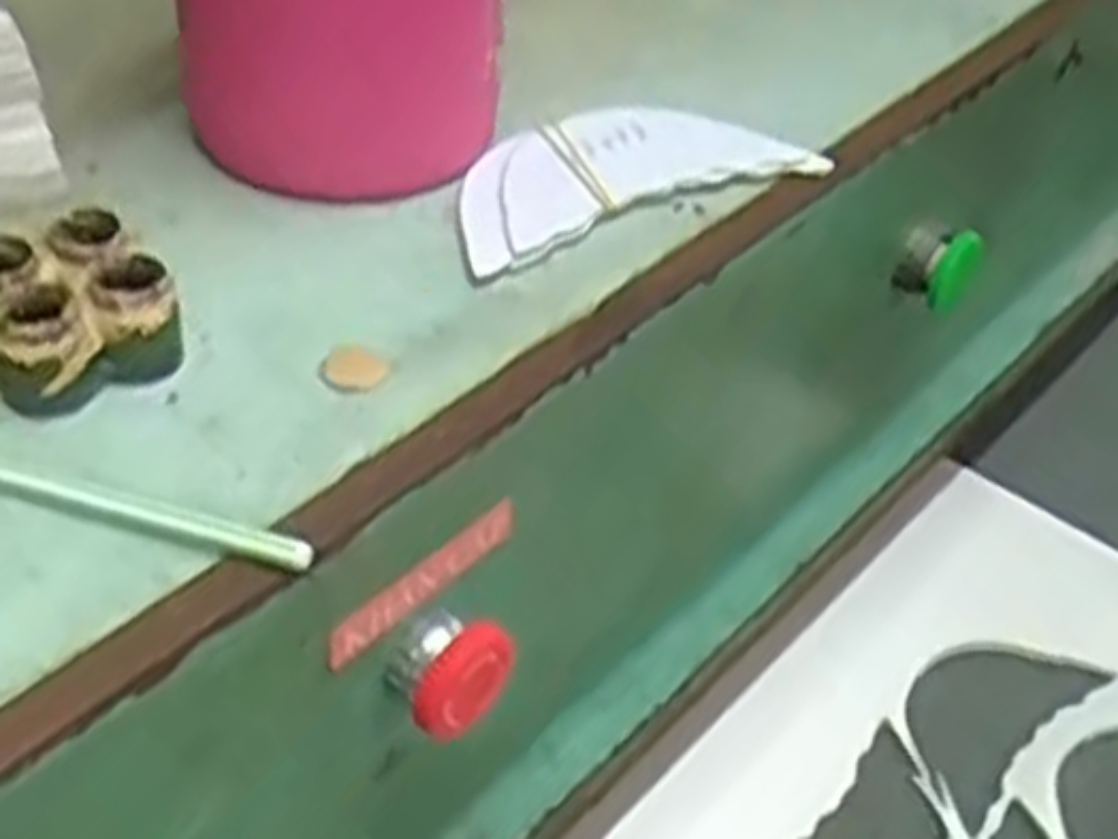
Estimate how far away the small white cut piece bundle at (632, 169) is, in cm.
59.4
